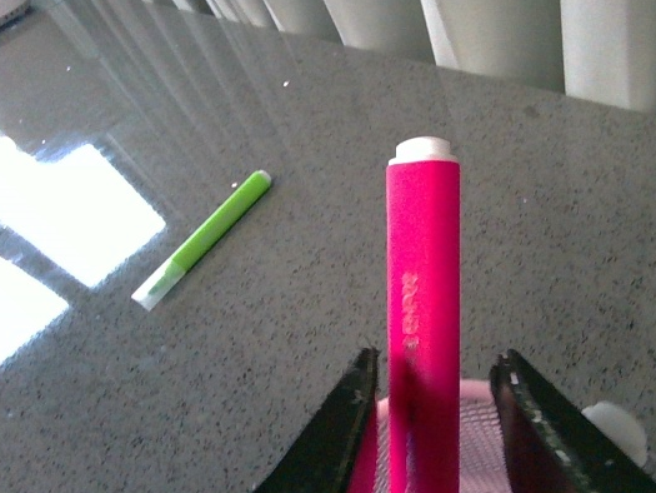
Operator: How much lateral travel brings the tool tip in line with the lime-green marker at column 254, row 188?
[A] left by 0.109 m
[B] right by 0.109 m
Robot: [A]
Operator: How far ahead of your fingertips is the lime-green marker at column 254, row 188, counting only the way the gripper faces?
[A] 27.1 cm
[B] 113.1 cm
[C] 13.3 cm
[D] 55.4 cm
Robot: [A]
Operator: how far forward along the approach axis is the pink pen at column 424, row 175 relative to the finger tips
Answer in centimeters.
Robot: 1.5 cm.
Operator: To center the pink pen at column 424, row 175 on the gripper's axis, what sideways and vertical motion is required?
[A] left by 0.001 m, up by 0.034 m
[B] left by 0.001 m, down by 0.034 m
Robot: [A]
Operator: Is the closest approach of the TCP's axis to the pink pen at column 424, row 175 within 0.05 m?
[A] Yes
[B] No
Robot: [A]
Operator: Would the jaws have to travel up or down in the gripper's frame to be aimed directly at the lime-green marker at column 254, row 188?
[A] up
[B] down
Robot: [B]
